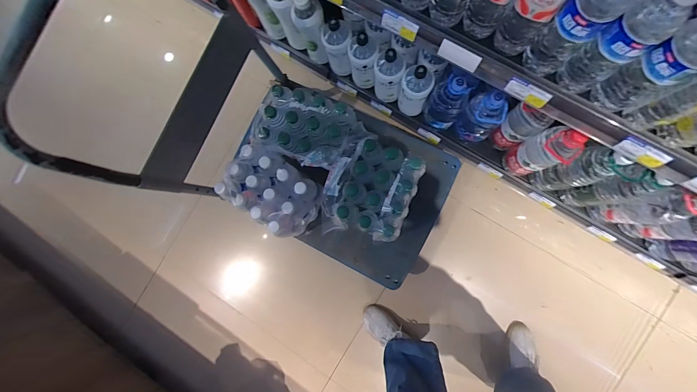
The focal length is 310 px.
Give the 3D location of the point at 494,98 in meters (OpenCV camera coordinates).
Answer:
(0.341, -0.228, 0.715)

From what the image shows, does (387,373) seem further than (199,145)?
Yes

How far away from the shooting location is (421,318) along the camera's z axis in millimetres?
1088

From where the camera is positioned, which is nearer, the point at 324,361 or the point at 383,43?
the point at 383,43

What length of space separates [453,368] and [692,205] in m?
0.731

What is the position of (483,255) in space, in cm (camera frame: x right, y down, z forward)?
(50.1, 22.2, 114.3)

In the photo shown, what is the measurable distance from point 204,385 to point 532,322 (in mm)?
1157

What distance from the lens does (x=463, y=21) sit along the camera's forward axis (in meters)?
0.552

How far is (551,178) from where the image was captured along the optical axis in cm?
80.8

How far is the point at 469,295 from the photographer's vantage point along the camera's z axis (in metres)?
1.080

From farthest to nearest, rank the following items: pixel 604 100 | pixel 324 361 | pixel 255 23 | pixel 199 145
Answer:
pixel 324 361 → pixel 255 23 → pixel 199 145 → pixel 604 100

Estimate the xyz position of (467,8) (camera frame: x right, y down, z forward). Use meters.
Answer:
(0.202, -0.318, 0.520)

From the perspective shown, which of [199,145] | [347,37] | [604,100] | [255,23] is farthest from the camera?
[255,23]

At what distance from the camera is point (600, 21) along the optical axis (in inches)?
15.98

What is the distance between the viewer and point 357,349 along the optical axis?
109.8 cm

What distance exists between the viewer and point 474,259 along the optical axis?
113.7 cm

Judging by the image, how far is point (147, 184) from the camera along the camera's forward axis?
0.659 metres

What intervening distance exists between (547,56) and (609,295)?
3.152ft

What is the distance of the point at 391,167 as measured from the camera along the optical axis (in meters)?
0.783

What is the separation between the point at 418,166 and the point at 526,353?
2.393 feet

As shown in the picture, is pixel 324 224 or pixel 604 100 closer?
pixel 604 100

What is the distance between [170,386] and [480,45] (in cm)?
126.1

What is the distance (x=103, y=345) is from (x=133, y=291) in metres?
0.175
